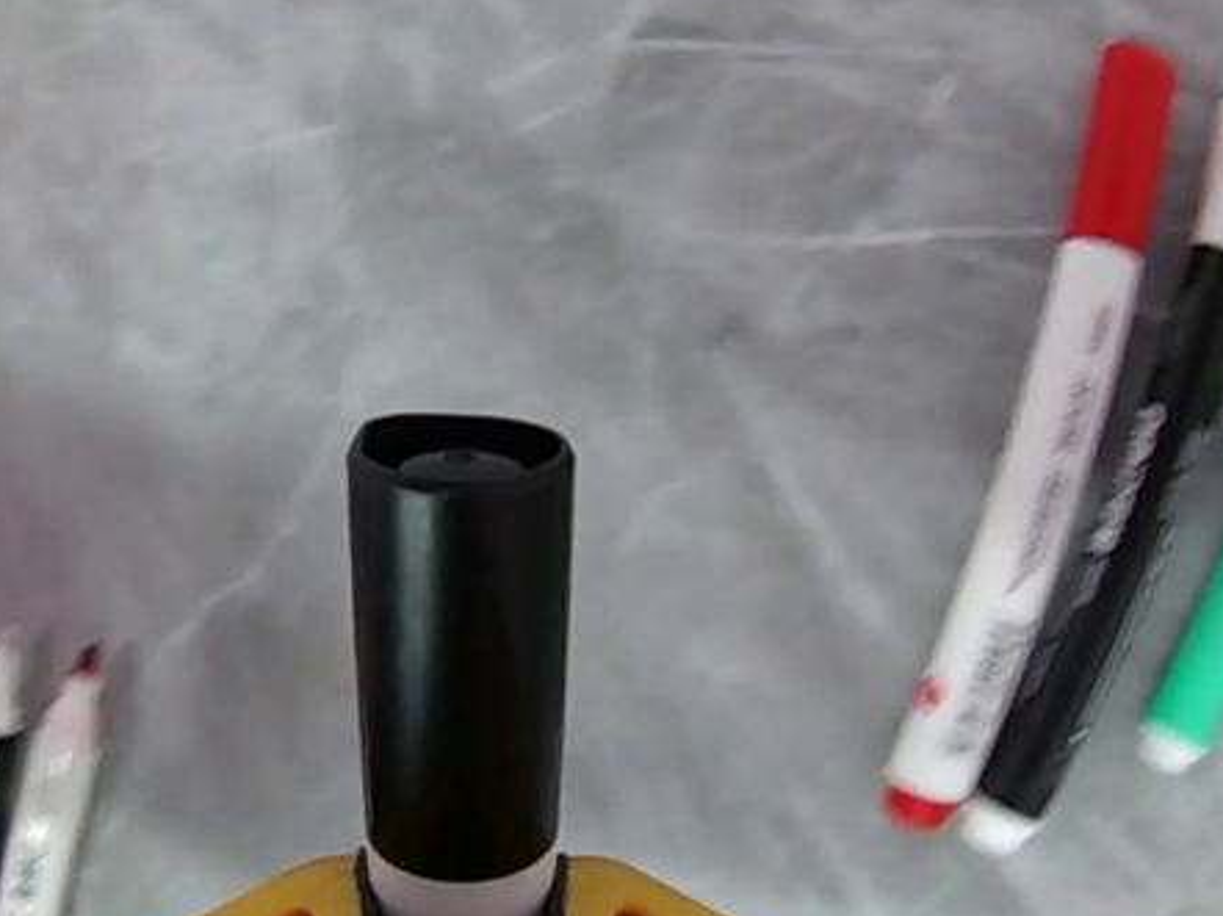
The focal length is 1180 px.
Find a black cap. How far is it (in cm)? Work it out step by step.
Location: (460, 502)
Edge pixels: (355, 648), (565, 648)
Span in pixels = 565 - 355 = 210 px
Physical span ≈ 1.4 cm
Distance from the camera = focal length × physical span / span in pixels = 1180 × 1.4 / 210 = 7.9 cm
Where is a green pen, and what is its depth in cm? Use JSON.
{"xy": [1221, 648], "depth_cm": 16.4}
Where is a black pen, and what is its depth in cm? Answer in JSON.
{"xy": [1083, 635], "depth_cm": 17.4}
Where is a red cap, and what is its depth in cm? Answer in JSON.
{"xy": [1130, 123], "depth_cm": 18.0}
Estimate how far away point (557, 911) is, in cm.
7.9
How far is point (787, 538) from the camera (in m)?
0.211
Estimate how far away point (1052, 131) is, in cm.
19.9
